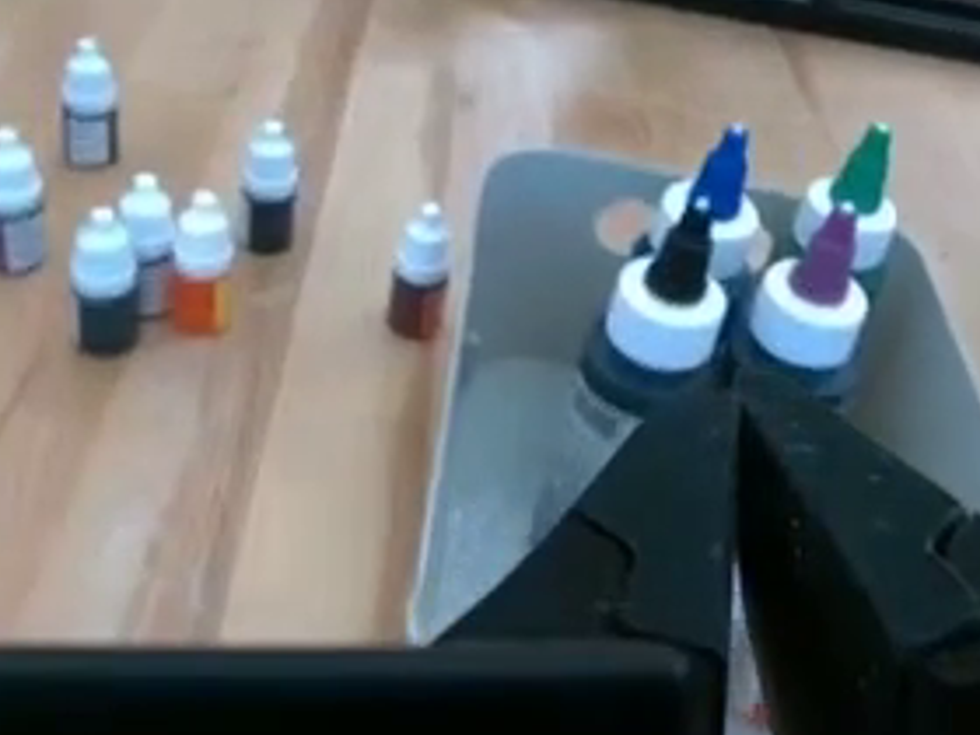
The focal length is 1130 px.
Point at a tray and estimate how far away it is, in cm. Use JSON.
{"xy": [540, 264], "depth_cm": 36.4}
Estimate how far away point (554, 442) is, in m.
0.362
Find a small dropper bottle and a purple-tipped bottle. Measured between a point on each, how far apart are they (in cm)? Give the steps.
Small dropper bottle: pixel (869, 166), depth ~ 31.6 cm
Purple-tipped bottle: pixel (806, 313), depth ~ 28.2 cm
Gap in the image plane ~ 4.5 cm
Depth gap = 31.6 - 28.2 = 3.4 cm
Straight-line distance = sqrt(gap in the image plane**2 + depth gap**2) = sqrt(4.5**2 + 3.4**2) = 5.6 cm
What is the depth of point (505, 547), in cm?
32.4
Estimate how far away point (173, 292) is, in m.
0.362
